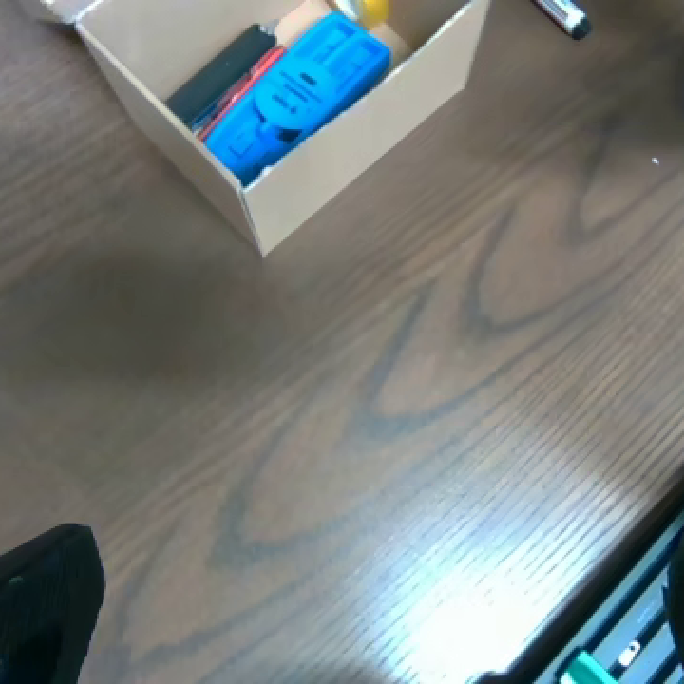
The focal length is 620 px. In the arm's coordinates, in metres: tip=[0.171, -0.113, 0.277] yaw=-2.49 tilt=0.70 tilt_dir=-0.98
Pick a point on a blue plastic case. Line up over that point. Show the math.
Blue plastic case: pixel (333, 65)
Spot straight below the gripper: (351, 513)
Offset right in the picture ≈ -0.020 m
Offset up in the picture ≈ 0.291 m
Picture right, in the arm's axes = (cos(yaw), sin(yaw)) = (cos(-2.49), sin(-2.49)) = (-0.795, -0.606)
Picture up, in the arm's axes = (-sin(yaw), cos(yaw)) = (0.606, -0.795)
Move = offset right · picture right + offset up · picture up = -0.020 · (-0.795, -0.606) + 0.291 · (0.606, -0.795) = (0.192, -0.219) m
Target = tip + move = (0.171, -0.113) + (0.192, -0.219) = (0.363, -0.332) m
Length of the move = √(0.192² + (-0.219)²) = 0.291 m
Lined up already (within 0.02 m)? 0.291 ≥ 0.02, so no
